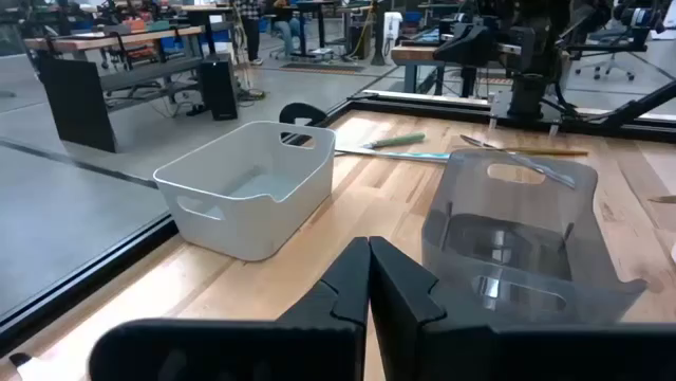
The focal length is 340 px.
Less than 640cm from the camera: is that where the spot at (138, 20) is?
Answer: yes
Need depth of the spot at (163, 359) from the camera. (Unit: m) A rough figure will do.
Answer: Somewhere near 0.03m.
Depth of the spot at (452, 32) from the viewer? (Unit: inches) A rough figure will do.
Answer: It's roughly 22in from the lens.
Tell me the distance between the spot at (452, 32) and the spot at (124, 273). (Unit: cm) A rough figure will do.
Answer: About 56cm, straight-line.
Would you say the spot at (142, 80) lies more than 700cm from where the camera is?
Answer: no
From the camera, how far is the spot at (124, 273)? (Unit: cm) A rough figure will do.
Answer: About 34cm from the camera.
